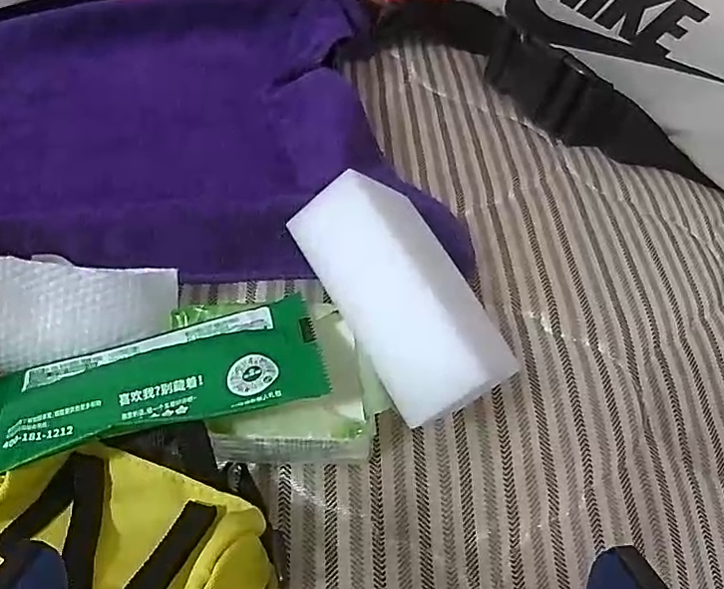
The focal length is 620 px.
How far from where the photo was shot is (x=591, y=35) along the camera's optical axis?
0.311m

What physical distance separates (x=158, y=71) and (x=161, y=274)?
190 millimetres

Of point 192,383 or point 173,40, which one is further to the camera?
point 173,40

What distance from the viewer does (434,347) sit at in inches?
7.02

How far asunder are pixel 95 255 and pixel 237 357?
9.5 centimetres

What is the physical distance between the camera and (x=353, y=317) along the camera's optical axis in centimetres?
19.1

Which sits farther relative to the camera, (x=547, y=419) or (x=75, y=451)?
(x=547, y=419)

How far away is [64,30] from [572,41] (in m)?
0.320

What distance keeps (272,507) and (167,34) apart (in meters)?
0.307

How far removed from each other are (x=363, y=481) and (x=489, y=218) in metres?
0.142

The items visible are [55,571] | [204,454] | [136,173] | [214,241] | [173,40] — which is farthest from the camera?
[173,40]

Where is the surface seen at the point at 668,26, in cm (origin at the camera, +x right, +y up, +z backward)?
(16.2, 14.6, -27.6)

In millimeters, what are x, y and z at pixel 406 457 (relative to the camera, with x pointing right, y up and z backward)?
(16, -57, -211)

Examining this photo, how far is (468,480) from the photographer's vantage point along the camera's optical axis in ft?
0.680

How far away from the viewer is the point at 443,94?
13.75 inches

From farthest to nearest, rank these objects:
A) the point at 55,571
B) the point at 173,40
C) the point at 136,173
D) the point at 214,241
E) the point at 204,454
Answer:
the point at 173,40, the point at 136,173, the point at 214,241, the point at 204,454, the point at 55,571

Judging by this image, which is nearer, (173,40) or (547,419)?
(547,419)

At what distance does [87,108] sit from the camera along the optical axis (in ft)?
1.076

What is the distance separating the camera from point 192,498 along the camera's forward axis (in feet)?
0.614

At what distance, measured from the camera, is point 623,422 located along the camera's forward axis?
0.223 metres

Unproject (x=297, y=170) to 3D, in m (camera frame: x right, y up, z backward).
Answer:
(-0.029, 0.057, -0.277)

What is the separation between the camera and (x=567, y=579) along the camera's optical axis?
0.185 meters

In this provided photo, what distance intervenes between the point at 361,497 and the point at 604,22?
11.02 inches
